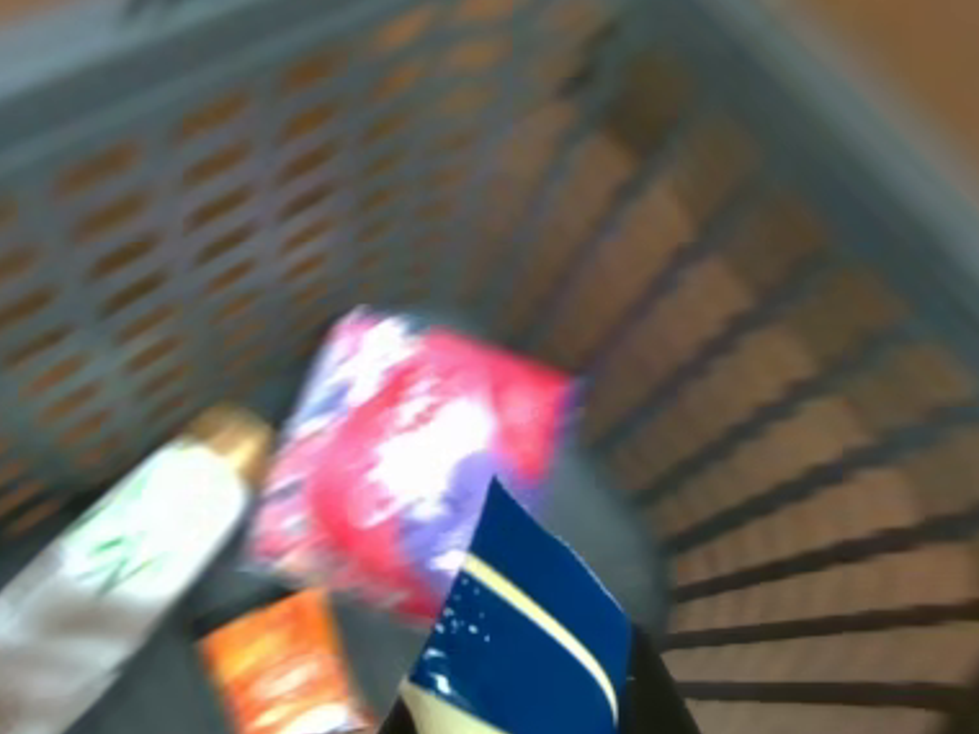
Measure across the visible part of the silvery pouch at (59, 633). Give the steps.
Real span: about 5.7 cm
Edges: (9, 583), (109, 683)
Apparent span = sqrt((109 - 9)^2 + (683 - 583)^2) = 141 px
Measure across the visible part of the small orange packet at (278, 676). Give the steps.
Real span: about 5.3 cm
Edges: (222, 696), (341, 655)
Apparent span = sqrt((341 - 222)^2 + (696 - 655)^2) = 126 px
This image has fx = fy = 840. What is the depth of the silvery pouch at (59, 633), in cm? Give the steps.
Distance = focal length * real span / apparent span = 840 * 5.7 / 141 = 34.0 cm
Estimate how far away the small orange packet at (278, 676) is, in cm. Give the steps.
Distance = focal length * real span / apparent span = 840 * 5.3 / 126 = 35.3 cm
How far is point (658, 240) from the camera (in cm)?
33.1
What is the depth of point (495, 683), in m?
0.07
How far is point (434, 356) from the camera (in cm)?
39.6
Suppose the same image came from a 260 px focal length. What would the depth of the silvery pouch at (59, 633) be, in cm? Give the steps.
Distance = focal length * real span / apparent span = 260 * 5.7 / 141 = 10.5 cm
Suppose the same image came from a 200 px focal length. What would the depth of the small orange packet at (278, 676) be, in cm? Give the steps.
Distance = focal length * real span / apparent span = 200 * 5.3 / 126 = 8.4 cm
